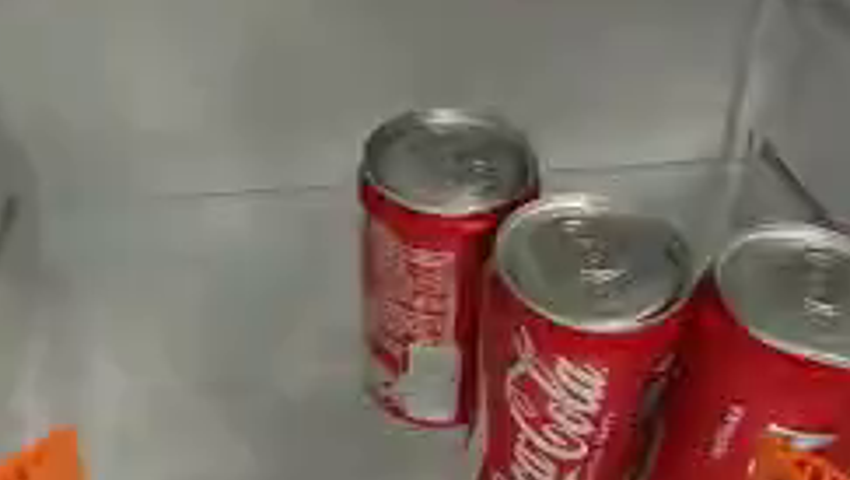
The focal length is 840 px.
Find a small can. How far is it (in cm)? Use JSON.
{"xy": [449, 173], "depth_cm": 25.4}
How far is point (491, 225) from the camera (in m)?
0.245
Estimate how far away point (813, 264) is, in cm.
22.7
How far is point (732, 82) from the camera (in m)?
0.435
